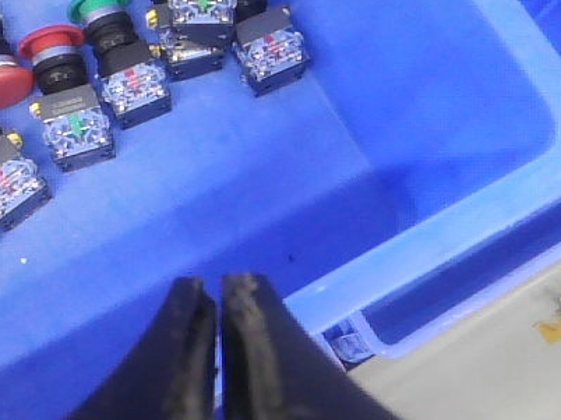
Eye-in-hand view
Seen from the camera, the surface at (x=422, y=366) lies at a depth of 121 centimeters.
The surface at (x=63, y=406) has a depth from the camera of 35 centimeters.
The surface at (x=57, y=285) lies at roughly 37 centimeters from the camera.
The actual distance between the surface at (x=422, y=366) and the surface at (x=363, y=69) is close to 93 centimeters.
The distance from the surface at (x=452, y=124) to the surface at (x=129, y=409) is 26 centimeters.
